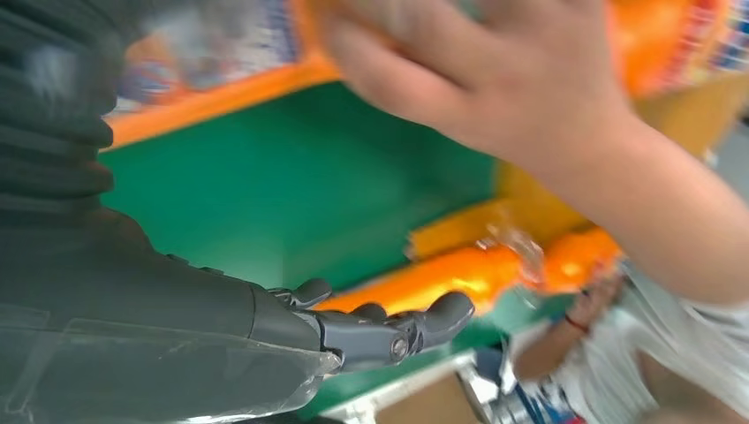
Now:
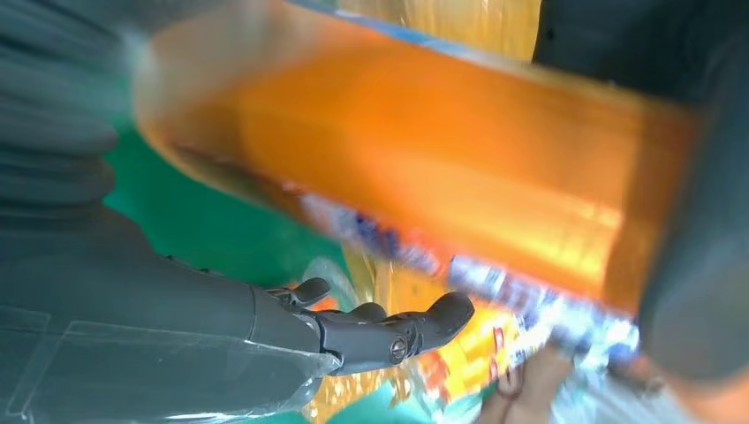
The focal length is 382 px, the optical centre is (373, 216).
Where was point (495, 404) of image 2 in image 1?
[559, 326]
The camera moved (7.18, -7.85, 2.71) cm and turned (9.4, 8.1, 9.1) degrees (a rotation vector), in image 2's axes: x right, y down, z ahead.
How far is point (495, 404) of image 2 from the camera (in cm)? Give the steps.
Match in image 1: (559, 326)
Lens distortion: small
Without the rotation = (559, 326) rotated by (-9.4, -8.1, -9.1) degrees = (524, 361)
Disparity in y = 361 - 404 = -43 px
Pixels from centre = 361 - 216 = 145 px
Depth = (focal length * move down - pixels from centre * move ahead) / disparity = (382 * (-7.85) - 145 * 2.71) / (-43) = (-2998.7 - 392.95) / (-43) = -3391.65 / (-43) = 78.9 cm
